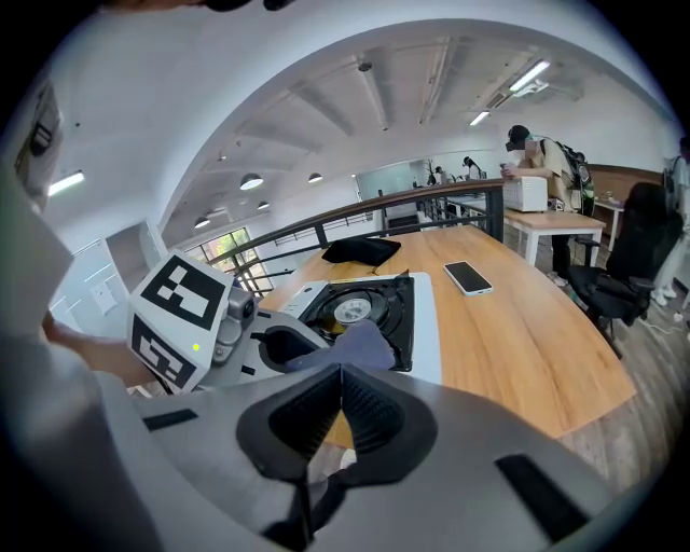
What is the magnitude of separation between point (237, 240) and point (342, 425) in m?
7.590

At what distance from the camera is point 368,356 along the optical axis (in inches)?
5.58

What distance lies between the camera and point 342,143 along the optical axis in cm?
468.1

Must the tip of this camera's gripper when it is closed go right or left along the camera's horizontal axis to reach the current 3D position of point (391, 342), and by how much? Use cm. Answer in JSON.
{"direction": "right", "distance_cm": 6.8}

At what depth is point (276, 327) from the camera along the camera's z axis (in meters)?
0.164

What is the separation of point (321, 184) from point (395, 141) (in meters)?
3.148

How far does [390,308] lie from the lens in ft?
0.854

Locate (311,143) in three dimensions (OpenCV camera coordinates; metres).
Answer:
(-1.120, -4.502, 4.264)

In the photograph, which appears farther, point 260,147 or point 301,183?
point 301,183

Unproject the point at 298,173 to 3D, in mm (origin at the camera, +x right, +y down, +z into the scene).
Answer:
(-1856, -4292, 5511)

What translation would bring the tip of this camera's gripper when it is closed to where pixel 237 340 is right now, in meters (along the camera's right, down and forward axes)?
(-0.084, -0.005, 0.011)

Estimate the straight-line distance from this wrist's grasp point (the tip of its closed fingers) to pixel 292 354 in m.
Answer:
0.094

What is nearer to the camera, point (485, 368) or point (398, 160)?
point (485, 368)

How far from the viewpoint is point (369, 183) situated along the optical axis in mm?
5795

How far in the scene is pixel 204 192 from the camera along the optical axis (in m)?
3.822

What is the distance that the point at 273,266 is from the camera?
21.286ft

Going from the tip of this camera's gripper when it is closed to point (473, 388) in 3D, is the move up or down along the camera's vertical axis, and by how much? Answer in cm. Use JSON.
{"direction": "down", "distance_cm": 9.6}

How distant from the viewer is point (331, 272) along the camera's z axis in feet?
2.322

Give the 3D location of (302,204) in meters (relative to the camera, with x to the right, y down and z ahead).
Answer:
(-1.797, -3.267, 6.252)

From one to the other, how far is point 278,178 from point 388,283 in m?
7.305

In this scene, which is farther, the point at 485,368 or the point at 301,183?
the point at 301,183

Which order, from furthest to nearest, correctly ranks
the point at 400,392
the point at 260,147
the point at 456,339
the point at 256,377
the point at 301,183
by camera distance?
the point at 301,183
the point at 260,147
the point at 456,339
the point at 256,377
the point at 400,392

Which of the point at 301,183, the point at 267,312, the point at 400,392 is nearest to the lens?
the point at 400,392

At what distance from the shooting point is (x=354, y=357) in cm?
14.2

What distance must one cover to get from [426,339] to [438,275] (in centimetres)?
31.4

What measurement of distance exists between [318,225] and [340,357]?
3.898 feet

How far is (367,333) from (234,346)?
0.121 m
